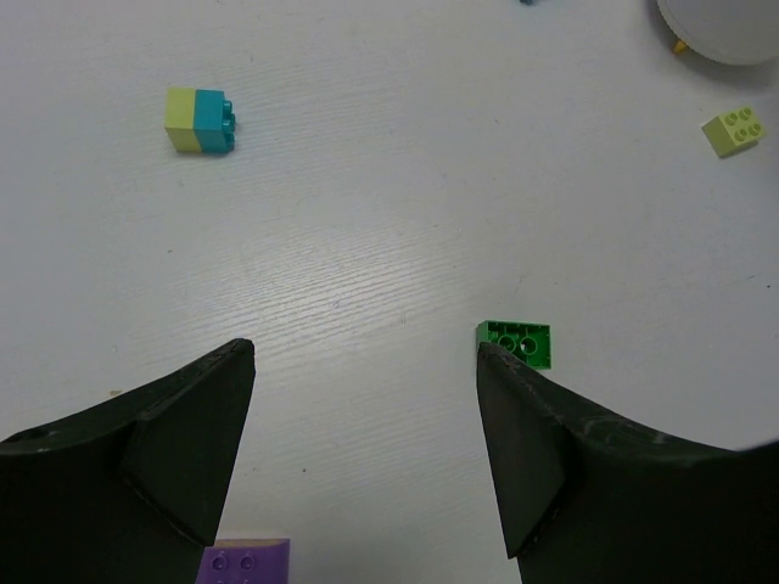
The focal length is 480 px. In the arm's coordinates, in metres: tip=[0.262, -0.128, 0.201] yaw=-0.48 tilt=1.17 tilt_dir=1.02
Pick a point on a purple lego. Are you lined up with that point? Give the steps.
Purple lego: at (234, 560)
Spot straight below the gripper: (329, 395)
Offset right in the picture ≈ -0.054 m
Offset up in the picture ≈ -0.099 m
Picture right, in the arm's axes = (cos(yaw), sin(yaw)) = (cos(-0.48), sin(-0.48)) = (0.887, -0.462)
Picture up, in the arm's axes = (-sin(yaw), cos(yaw)) = (0.462, 0.887)
Move = offset right × picture right + offset up × picture up = -0.054 × (0.887, -0.462) + (-0.099) × (0.462, 0.887) = (-0.094, -0.063) m
Target = tip + move = (0.262, -0.128) + (-0.094, -0.063) = (0.168, -0.191) m
Length of the move = √((-0.094)² + (-0.063)²) = 0.113 m
Lined up (within 0.02 m)? 0.113 ≥ 0.02, so no
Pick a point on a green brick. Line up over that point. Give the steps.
Green brick: at (528, 341)
Spot straight below the gripper: (329, 395)
Offset right in the picture ≈ 0.138 m
Offset up in the picture ≈ 0.039 m
Picture right, in the arm's axes = (cos(yaw), sin(yaw)) = (cos(-0.48), sin(-0.48)) = (0.887, -0.462)
Picture up, in the arm's axes = (-sin(yaw), cos(yaw)) = (0.462, 0.887)
Move = offset right × picture right + offset up × picture up = 0.138 × (0.887, -0.462) + 0.039 × (0.462, 0.887) = (0.140, -0.029) m
Target = tip + move = (0.262, -0.128) + (0.140, -0.029) = (0.402, -0.157) m
Length of the move = √(0.140² + (-0.029)²) = 0.143 m
Lined up already (within 0.02 m)? 0.143 ≥ 0.02, so no
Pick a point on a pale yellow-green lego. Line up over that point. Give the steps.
Pale yellow-green lego: at (734, 130)
Spot straight below the gripper: (329, 395)
Offset right in the picture ≈ 0.337 m
Offset up in the picture ≈ 0.227 m
Picture right, in the arm's axes = (cos(yaw), sin(yaw)) = (cos(-0.48), sin(-0.48)) = (0.887, -0.462)
Picture up, in the arm's axes = (-sin(yaw), cos(yaw)) = (0.462, 0.887)
Move = offset right × picture right + offset up × picture up = 0.337 × (0.887, -0.462) + 0.227 × (0.462, 0.887) = (0.404, 0.046) m
Target = tip + move = (0.262, -0.128) + (0.404, 0.046) = (0.666, -0.082) m
Length of the move = √(0.404² + 0.046²) = 0.407 m
Lined up already (within 0.02 m)? 0.407 ≥ 0.02, so no
